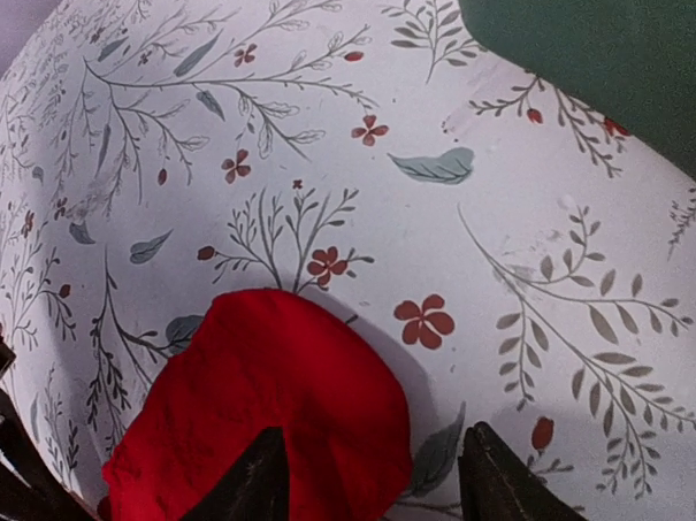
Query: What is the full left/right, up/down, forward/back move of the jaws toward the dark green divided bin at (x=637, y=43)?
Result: Right 6.5 cm, up 10.1 cm, forward 2.4 cm
